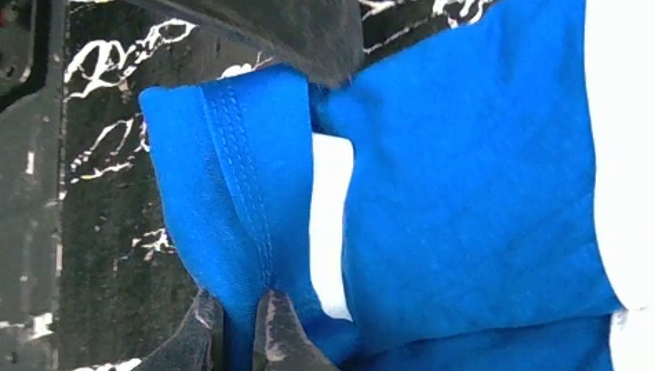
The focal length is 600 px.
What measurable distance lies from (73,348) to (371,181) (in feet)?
0.441

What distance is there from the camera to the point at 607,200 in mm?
131

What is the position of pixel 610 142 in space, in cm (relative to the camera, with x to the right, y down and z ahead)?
(6.1, -0.9, 13.5)

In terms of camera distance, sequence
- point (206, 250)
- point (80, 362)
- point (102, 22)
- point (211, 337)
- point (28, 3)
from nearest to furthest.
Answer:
point (211, 337)
point (206, 250)
point (80, 362)
point (102, 22)
point (28, 3)

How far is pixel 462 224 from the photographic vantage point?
0.143 m

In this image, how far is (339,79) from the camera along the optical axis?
0.531 feet

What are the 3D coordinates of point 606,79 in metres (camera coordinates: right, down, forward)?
(0.060, -0.023, 0.138)

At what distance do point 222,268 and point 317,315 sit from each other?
1.22 inches

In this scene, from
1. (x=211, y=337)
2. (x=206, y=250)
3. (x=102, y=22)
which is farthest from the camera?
(x=102, y=22)

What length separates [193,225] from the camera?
0.139 m

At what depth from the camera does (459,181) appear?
147 millimetres

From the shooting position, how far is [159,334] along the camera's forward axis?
0.641ft

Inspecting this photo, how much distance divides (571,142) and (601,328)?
41 mm

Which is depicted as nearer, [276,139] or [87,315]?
[276,139]

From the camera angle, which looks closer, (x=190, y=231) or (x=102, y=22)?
(x=190, y=231)

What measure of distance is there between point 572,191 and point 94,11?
0.731 feet

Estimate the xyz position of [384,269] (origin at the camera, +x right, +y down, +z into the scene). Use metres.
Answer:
(0.013, 0.021, 0.147)

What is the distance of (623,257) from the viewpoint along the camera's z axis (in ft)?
0.410

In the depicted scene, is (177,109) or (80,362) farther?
(80,362)

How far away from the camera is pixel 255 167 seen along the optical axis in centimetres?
14.9

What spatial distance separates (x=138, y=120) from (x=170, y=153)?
0.094m

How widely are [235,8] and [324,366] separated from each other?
0.089 meters

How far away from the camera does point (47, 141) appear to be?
0.850 feet
